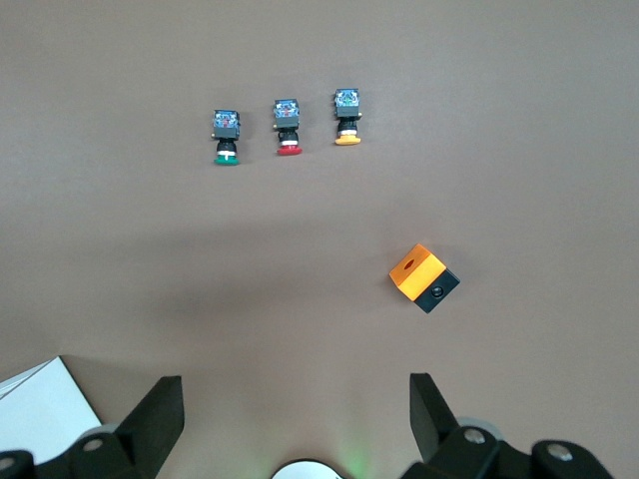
Which is further off, pixel (x=466, y=394) or pixel (x=250, y=159)?
A. pixel (x=250, y=159)
B. pixel (x=466, y=394)
Answer: B
